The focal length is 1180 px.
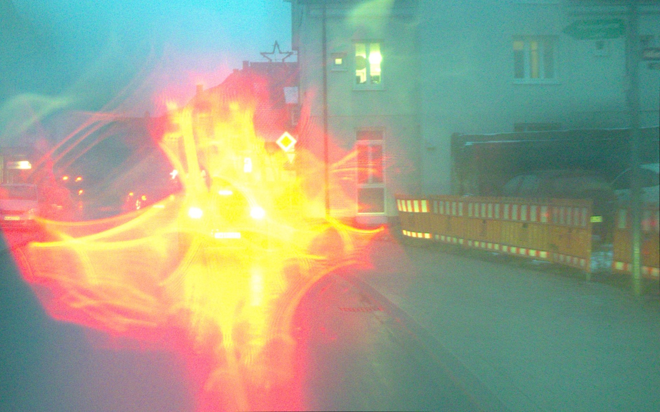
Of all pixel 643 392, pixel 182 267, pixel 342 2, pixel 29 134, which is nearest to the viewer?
pixel 643 392

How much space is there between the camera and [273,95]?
4483 cm

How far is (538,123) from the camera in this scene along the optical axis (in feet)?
115

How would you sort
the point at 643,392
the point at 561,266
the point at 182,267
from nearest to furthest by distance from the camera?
the point at 643,392 < the point at 561,266 < the point at 182,267

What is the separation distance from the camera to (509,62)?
114ft

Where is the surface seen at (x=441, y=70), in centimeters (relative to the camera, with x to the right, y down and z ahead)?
(333, -383, 3446)

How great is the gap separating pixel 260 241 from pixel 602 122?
1593 centimetres

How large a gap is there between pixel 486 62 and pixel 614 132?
6.02 meters

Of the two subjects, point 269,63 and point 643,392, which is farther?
point 269,63

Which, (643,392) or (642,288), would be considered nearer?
(643,392)

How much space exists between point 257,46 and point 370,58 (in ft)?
34.0

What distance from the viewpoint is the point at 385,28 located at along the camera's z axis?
115ft

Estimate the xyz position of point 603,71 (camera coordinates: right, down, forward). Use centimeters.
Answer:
(825, -387, 3531)

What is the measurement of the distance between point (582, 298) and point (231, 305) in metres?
10.2

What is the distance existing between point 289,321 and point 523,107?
1447 cm

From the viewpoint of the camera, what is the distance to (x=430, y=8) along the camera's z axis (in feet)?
113

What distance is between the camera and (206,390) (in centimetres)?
852

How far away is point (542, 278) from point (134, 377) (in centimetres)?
937

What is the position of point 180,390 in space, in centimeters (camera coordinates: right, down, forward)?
(-107, 136, 856)

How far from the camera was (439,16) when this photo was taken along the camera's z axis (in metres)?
34.5

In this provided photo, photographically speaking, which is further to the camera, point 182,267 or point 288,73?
point 288,73

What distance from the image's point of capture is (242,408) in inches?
309

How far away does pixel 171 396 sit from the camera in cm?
846
